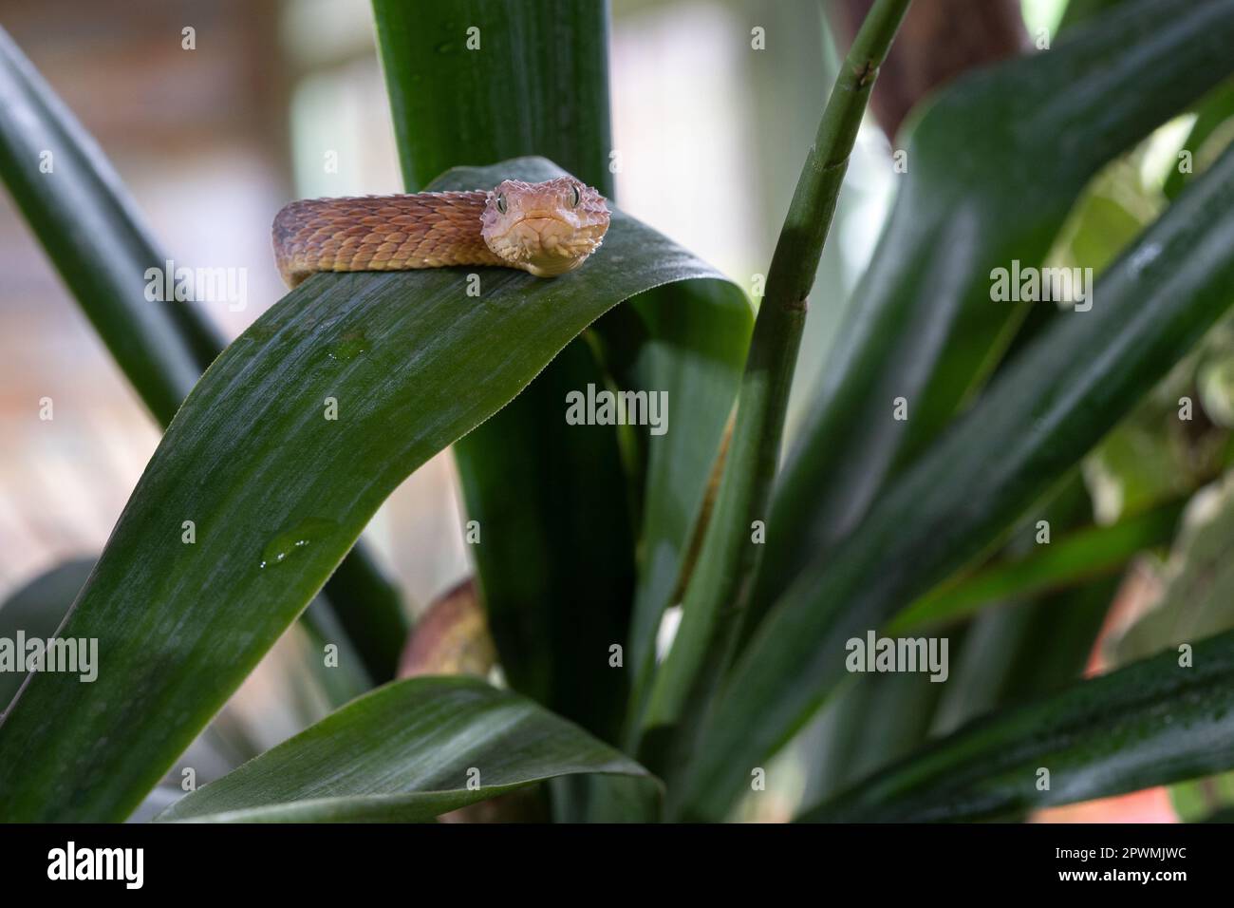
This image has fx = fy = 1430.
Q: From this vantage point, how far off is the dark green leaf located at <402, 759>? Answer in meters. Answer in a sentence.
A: The image puts the dark green leaf located at <402, 759> at a depth of 0.265 m.
